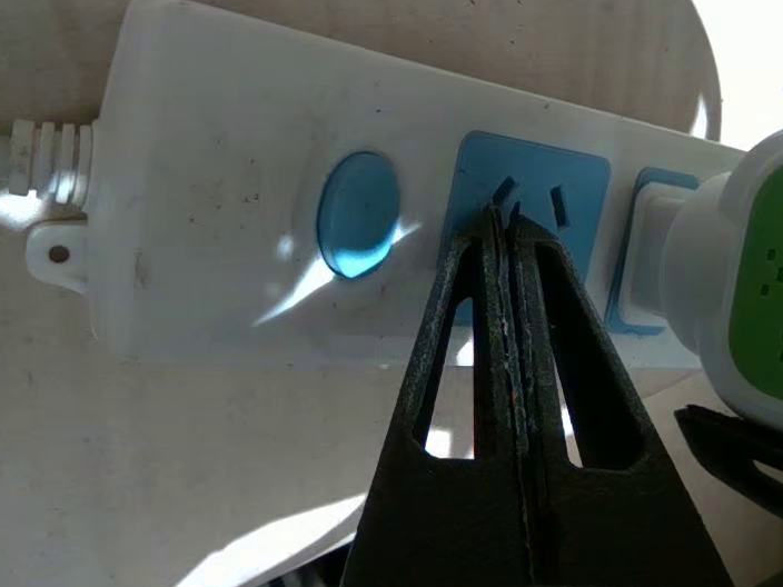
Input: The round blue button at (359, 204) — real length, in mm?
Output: around 22 mm
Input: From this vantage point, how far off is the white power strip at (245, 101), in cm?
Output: around 10.7 cm
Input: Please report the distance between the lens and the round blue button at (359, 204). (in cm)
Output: around 12.4 cm
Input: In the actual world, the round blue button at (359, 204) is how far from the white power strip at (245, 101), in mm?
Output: around 26 mm
